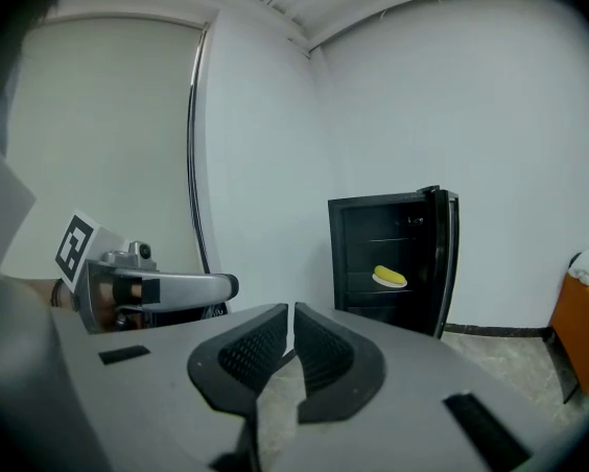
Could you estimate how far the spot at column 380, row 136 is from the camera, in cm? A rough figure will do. Approx. 98 cm.
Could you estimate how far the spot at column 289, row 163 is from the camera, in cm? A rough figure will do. Approx. 95 cm.
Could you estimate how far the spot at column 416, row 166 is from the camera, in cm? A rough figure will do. Approx. 88 cm.
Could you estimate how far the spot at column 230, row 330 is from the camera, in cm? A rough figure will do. Approx. 7 cm.
